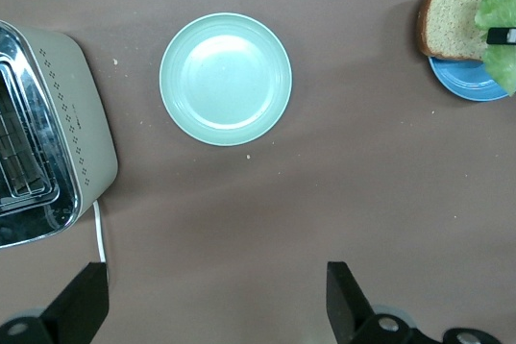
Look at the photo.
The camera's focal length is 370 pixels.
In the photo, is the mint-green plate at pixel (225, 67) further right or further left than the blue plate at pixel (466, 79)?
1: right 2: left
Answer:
2
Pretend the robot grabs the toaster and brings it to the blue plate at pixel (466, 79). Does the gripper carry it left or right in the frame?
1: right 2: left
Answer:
1
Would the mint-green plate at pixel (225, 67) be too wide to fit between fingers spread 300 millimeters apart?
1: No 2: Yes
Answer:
1
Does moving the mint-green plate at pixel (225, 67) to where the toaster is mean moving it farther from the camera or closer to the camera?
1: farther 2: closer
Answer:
2
